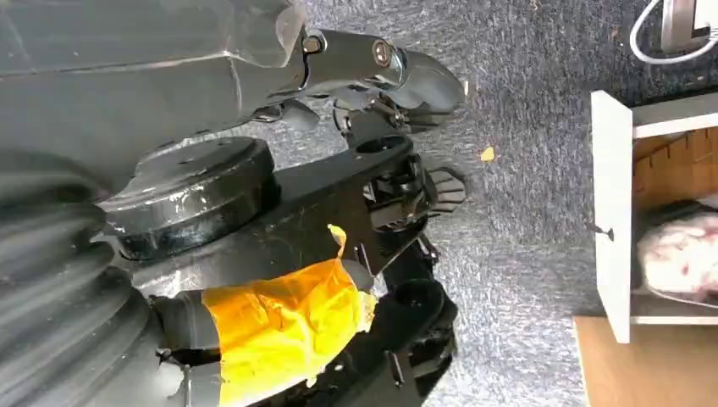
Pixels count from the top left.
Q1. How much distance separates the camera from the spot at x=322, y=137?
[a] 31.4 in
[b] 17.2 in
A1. a

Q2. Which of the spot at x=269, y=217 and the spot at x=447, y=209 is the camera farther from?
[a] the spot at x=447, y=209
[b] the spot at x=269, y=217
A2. a

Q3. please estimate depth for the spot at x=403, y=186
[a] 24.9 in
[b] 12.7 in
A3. b

